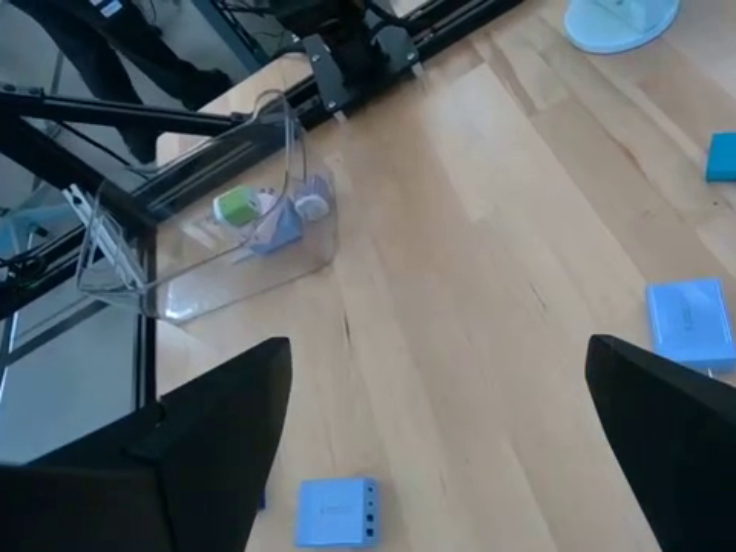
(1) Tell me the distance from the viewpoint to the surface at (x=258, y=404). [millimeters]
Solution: ~88 mm
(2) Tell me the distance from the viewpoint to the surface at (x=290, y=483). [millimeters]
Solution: ~418 mm
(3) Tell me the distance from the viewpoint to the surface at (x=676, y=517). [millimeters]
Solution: ~75 mm
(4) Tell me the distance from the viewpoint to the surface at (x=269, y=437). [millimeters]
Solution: ~94 mm
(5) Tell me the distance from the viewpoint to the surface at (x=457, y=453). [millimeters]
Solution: ~365 mm
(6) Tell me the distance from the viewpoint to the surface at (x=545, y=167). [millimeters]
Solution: ~441 mm
